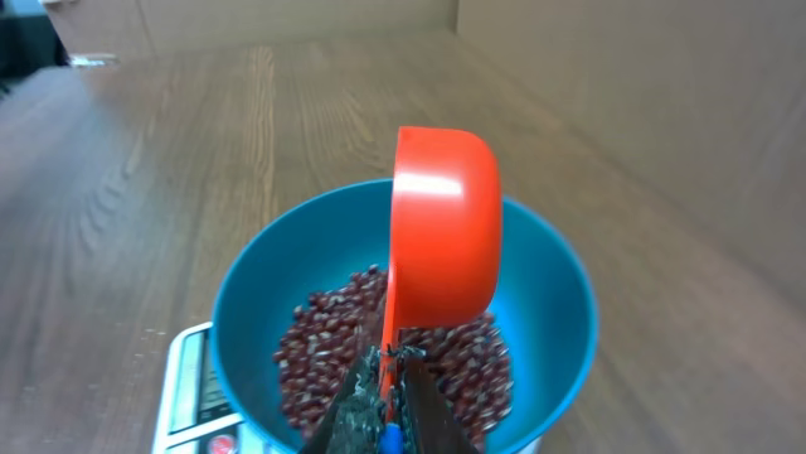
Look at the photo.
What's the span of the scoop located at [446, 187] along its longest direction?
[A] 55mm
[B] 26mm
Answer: [A]
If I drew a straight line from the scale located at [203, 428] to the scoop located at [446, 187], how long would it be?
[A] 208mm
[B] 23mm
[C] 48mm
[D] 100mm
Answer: [A]
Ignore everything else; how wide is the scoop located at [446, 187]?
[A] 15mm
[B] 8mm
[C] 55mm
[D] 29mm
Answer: [D]
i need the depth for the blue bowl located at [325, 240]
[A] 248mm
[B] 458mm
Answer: [A]
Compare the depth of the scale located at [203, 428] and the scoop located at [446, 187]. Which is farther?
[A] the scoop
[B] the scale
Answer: [B]
